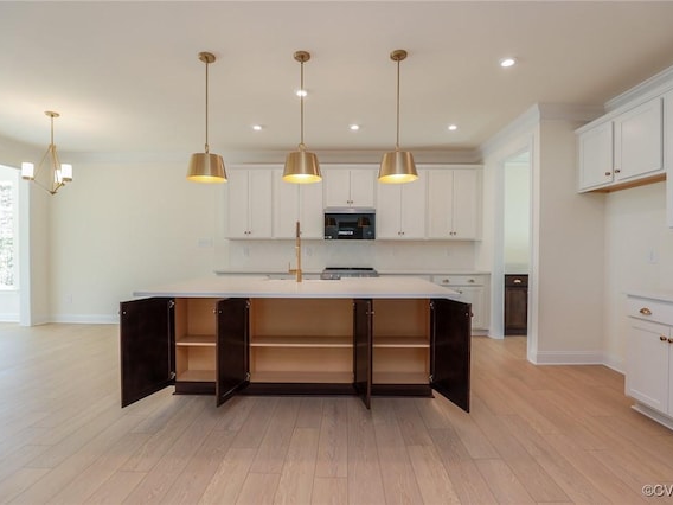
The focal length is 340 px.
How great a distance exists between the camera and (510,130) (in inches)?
157

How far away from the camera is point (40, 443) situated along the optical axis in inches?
81.3

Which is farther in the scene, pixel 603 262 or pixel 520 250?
pixel 520 250

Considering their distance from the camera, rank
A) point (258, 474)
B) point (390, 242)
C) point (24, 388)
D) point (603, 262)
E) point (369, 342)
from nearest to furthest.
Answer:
point (258, 474)
point (369, 342)
point (24, 388)
point (603, 262)
point (390, 242)

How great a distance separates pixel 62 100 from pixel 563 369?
5.60 metres

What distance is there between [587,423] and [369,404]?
148cm

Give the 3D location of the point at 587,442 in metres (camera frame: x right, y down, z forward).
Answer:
(1.53, 1.16, 2.07)

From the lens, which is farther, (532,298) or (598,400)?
(532,298)

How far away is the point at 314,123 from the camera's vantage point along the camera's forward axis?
12.8 ft

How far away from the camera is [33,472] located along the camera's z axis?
180 cm

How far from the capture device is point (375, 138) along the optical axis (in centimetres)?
441

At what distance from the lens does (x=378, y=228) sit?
4.87 metres

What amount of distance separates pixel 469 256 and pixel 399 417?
133 inches

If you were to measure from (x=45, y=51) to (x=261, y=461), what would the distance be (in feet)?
10.5

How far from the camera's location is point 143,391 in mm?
2400

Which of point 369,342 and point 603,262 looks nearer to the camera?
point 369,342

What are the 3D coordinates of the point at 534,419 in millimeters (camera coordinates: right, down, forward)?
(1388, 1163, 2364)

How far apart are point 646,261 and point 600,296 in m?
0.59

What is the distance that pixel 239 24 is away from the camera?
2.17 metres

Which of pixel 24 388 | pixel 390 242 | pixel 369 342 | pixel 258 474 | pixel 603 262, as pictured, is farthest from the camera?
pixel 390 242

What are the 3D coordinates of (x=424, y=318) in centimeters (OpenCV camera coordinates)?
(72, 54, 277)

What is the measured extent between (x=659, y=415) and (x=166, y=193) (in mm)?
5968

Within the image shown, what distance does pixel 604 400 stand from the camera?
265 cm
